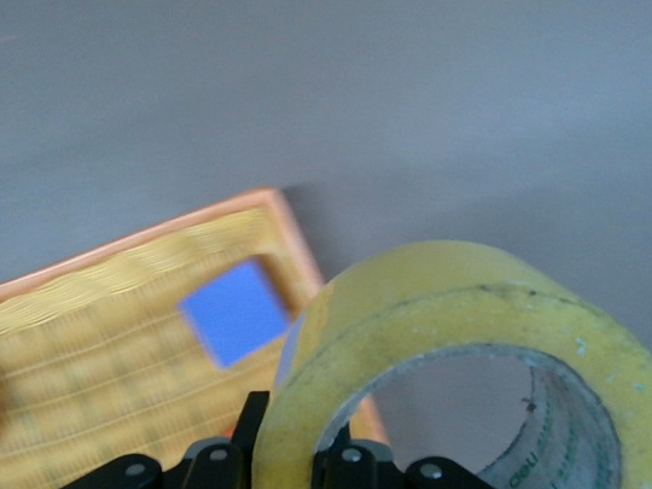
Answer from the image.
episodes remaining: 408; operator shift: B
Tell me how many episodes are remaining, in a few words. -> 408 episodes
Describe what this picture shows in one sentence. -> A black gripper holds a large roll of yellowish tape beside a woven tray with a blue block in it, all above a plain grey surface.
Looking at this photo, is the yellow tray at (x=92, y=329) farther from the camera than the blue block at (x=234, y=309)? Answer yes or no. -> Yes.
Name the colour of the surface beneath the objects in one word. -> Grey
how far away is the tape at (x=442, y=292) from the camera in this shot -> Close to 10.4 cm.
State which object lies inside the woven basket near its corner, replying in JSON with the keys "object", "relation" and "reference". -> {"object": "blue block", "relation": "in", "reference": "woven basket"}
